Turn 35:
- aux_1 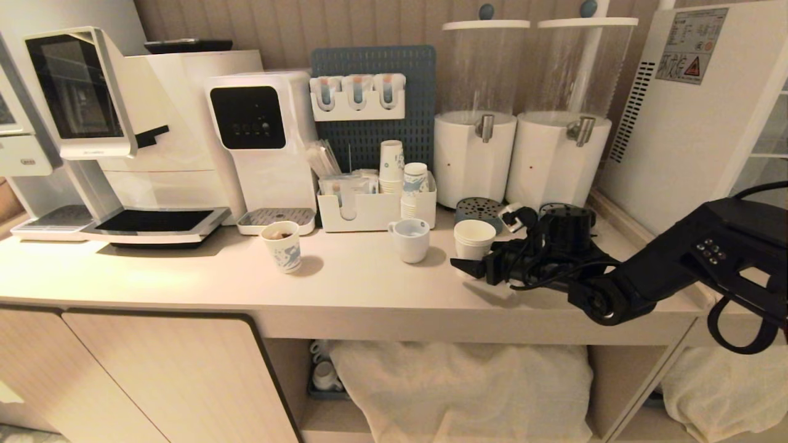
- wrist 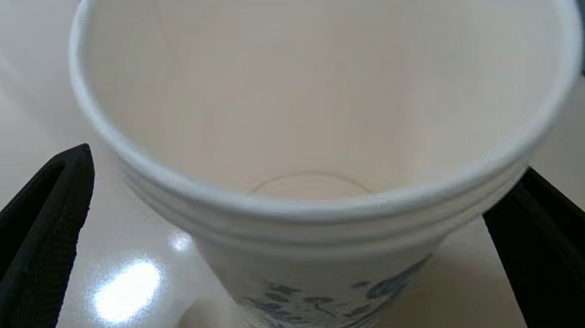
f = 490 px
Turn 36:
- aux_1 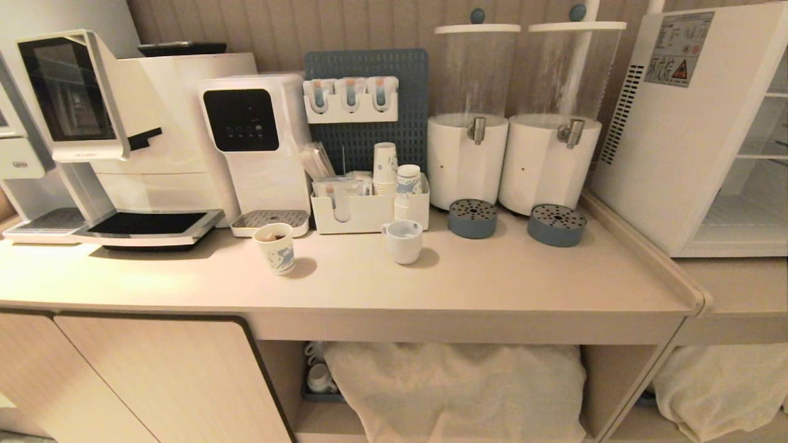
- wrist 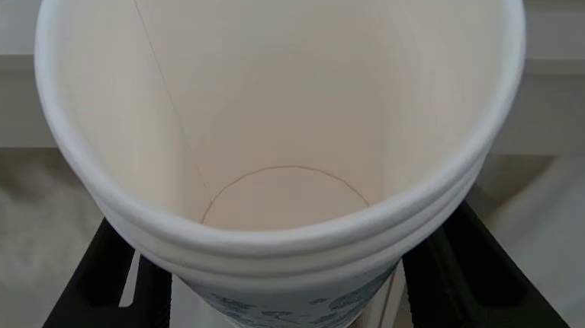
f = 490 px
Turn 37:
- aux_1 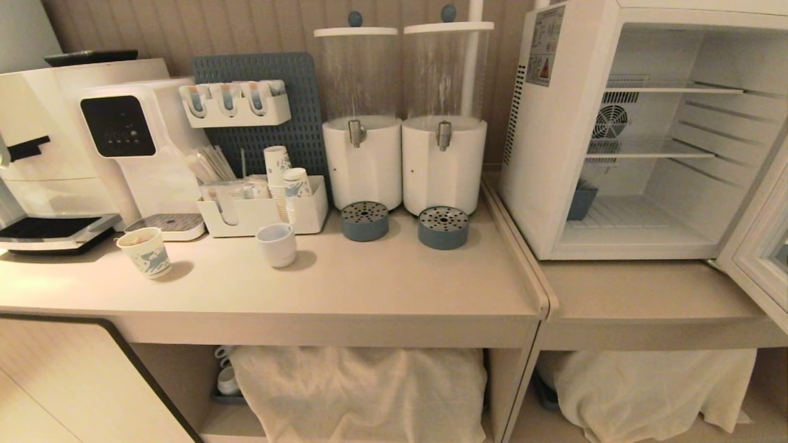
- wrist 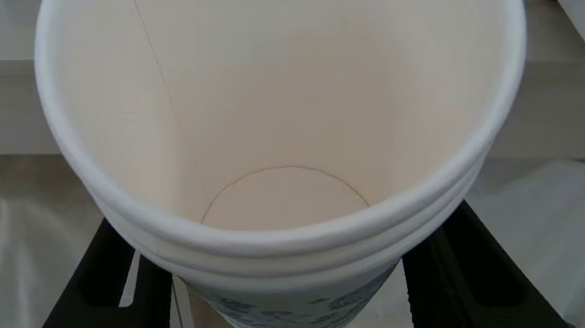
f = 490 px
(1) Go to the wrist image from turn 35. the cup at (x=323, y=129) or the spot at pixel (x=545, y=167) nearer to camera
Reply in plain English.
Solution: The cup at (x=323, y=129), it seems.
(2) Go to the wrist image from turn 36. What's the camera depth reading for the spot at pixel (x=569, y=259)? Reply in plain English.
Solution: 707mm from the camera.
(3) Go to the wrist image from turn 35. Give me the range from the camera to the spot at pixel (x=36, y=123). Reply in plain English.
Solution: Somewhere near 218mm.
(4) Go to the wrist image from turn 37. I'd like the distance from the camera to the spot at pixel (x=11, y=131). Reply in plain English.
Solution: Approximately 438mm.
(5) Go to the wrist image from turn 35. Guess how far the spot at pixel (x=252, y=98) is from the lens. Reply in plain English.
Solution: I'd estimate 124mm.
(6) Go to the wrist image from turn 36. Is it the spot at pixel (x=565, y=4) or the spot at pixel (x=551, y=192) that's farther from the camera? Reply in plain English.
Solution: Farther: the spot at pixel (x=551, y=192)
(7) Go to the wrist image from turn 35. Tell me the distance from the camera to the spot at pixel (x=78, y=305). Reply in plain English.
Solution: 166mm.
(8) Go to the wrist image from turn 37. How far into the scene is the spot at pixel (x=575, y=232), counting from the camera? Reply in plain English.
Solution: It's 663mm away.
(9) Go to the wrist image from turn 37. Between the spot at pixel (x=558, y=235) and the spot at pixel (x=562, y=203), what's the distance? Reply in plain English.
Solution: Straight line: 48mm.
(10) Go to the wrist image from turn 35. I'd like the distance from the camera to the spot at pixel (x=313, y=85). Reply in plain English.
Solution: Roughly 125mm from the viewpoint.
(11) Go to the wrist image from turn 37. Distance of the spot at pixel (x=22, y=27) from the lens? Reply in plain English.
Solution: Approximately 440mm.
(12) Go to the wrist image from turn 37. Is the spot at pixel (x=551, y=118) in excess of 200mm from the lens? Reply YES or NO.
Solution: YES
